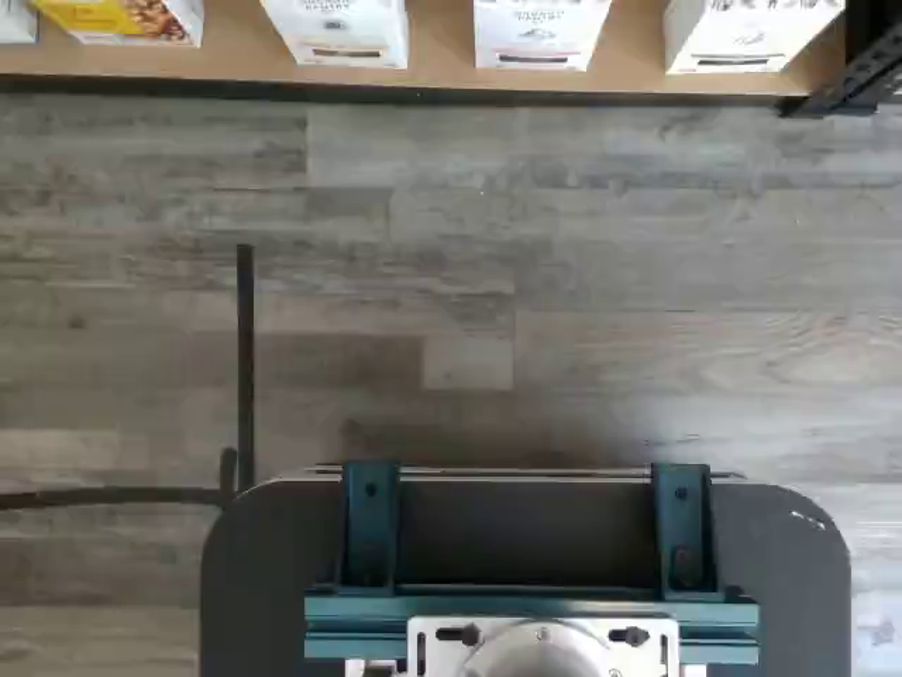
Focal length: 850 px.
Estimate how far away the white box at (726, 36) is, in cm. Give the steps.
Physical size ≈ 14.2 cm
Edge pixels: (665, 36), (813, 36)
Size in pixels = 813 − 665 = 148 px
Distance = focal length × physical size / size in pixels = 850 × 14.2 / 148 = 81.6 cm
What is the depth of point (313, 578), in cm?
66.4
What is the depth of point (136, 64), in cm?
93.0
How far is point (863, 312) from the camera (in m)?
0.978
